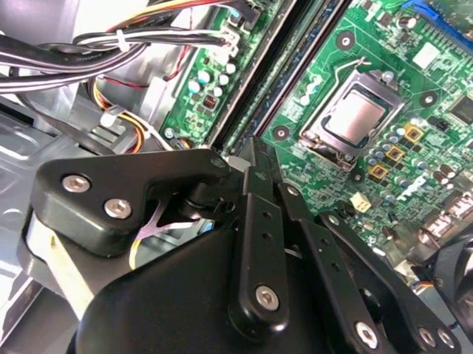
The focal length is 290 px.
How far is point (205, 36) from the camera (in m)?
0.156
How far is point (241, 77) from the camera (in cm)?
19.5
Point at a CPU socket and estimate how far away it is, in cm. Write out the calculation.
Position in the image: (345, 125)
Edges: (321, 154), (382, 81)
Span in the image = √((382 - 321)² + (154 - 81)²) = 95 px
Real span ≈ 6.5 cm
Distance = focal length · real span / span in the image = 290 · 6.5 / 95 = 19.8 cm
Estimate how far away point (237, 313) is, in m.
0.063
